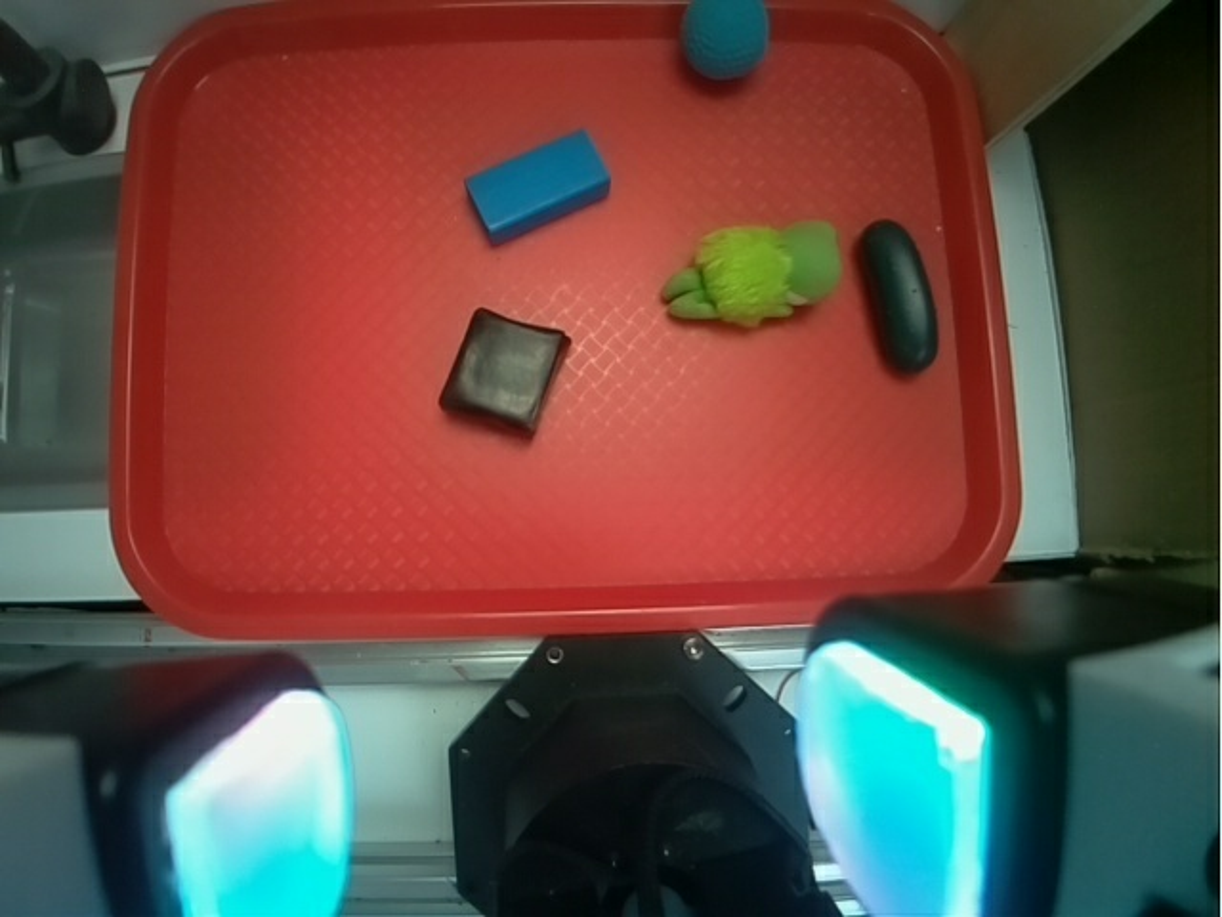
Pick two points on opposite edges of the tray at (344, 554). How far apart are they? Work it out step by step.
True size: about 41.2 cm
Edge pixels: (117, 319), (1003, 319)
Size in pixels = 1003 - 117 = 886 px
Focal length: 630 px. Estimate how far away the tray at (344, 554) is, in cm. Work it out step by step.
Distance = focal length * true size / size in pixels = 630 * 41.2 / 886 = 29.3 cm
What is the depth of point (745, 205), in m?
0.300
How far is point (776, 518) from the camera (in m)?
0.290
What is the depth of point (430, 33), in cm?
29.7
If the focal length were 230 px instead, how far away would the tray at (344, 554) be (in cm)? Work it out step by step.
Distance = focal length * true size / size in pixels = 230 * 41.2 / 886 = 10.7 cm
